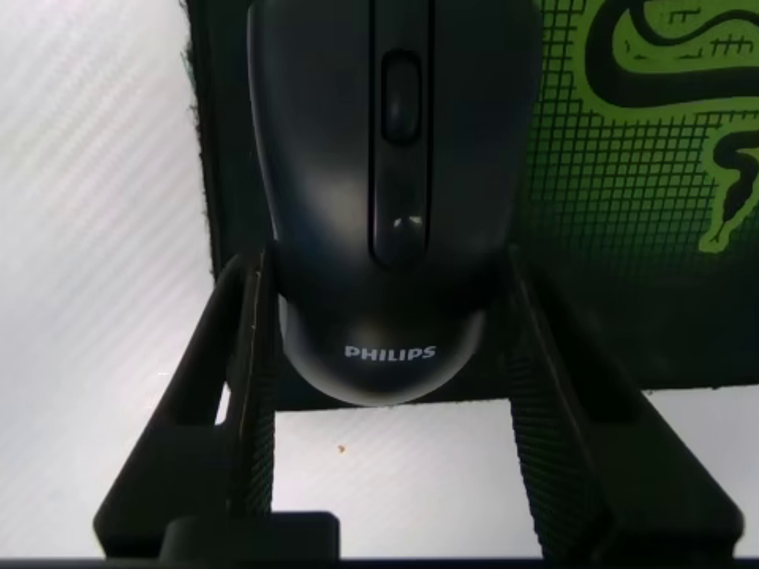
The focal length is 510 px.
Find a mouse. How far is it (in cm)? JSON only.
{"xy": [396, 79], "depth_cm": 9.2}
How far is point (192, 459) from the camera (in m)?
0.074
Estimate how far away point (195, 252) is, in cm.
15.3
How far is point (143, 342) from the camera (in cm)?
16.4
